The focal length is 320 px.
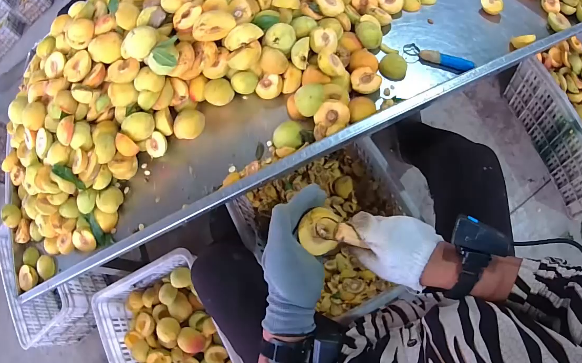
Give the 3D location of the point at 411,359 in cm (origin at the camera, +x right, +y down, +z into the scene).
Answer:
(13.9, 20.1, 30.9)

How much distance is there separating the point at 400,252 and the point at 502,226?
24.1cm

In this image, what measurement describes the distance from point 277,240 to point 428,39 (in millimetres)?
544

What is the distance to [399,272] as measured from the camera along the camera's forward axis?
13.82 inches

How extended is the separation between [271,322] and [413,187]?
0.679 m

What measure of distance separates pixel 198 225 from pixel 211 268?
506mm

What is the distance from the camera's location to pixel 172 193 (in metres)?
0.613

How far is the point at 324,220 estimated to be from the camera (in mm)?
416

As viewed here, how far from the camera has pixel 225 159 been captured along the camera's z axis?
61.5 centimetres

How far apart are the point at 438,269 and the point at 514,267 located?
0.098m

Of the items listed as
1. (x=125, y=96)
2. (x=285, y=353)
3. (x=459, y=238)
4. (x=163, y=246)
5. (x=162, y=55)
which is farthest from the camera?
(x=163, y=246)

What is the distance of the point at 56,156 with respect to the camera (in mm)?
561

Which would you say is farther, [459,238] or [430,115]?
[430,115]

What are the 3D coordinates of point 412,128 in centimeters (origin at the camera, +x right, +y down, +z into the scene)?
(32.4, -14.2, 81.0)

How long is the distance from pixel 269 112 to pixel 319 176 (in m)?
0.267

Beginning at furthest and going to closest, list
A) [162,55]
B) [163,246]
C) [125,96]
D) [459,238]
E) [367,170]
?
[163,246] → [367,170] → [125,96] → [162,55] → [459,238]

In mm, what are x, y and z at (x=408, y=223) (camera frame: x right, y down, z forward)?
(145, 50, 376)

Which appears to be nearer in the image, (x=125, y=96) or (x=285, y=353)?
(x=285, y=353)

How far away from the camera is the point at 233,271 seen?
0.490 meters

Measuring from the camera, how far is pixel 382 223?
37.4cm

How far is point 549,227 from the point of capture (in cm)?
75.8

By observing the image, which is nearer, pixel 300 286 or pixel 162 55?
pixel 300 286

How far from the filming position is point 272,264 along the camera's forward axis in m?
0.373
